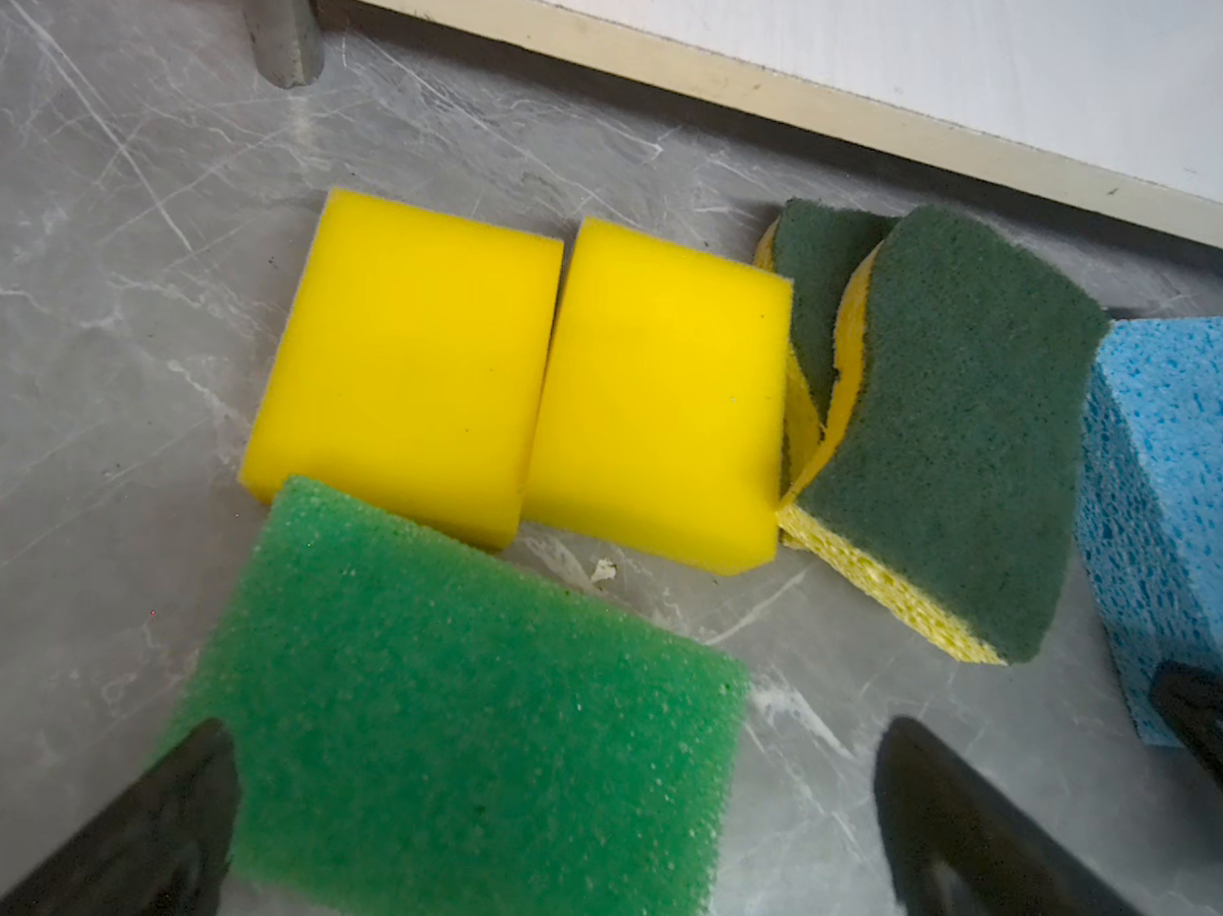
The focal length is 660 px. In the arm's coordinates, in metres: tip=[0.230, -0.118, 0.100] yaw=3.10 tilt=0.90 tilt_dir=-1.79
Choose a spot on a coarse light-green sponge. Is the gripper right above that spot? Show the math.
Coarse light-green sponge: at (466, 724)
Spot straight below the gripper: (504, 744)
Gap right in the picture ~ -0.008 m
Gap up in the picture ~ 0.004 m
Picture right, in the arm's axes = (cos(yaw), sin(yaw)) = (cos(3.10), sin(3.10)) = (-0.999, 0.042)
Picture up, in the arm's axes = (-sin(yaw), cos(yaw)) = (-0.042, -0.999)
Move = gap right * picture right + gap up * picture up = -0.008 * (-0.999, 0.042) + 0.004 * (-0.042, -0.999) = (0.008, -0.004) m
Goal = tip + move = (0.230, -0.118) + (0.008, -0.004) = (0.238, -0.122) m
Distance to move = sqrt(0.008**2 + (-0.004)**2) = 0.009 m
Lined up (within 0.02 m)? 0.009 < 0.02, so yes
